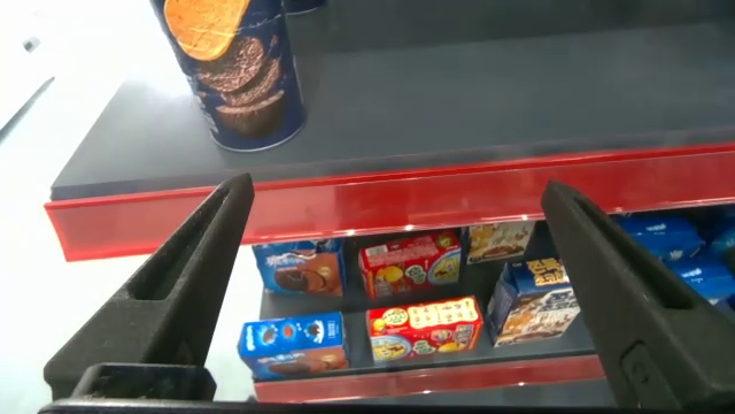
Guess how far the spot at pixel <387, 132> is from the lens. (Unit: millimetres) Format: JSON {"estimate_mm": 232}
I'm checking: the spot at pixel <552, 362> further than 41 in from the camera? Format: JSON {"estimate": false}
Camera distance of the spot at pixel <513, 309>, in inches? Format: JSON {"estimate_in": 17.8}
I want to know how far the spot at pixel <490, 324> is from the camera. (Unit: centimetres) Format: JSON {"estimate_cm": 52.5}
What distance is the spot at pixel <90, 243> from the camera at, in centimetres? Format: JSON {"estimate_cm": 22.3}
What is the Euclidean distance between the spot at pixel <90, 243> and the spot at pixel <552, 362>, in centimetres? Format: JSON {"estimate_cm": 54.7}
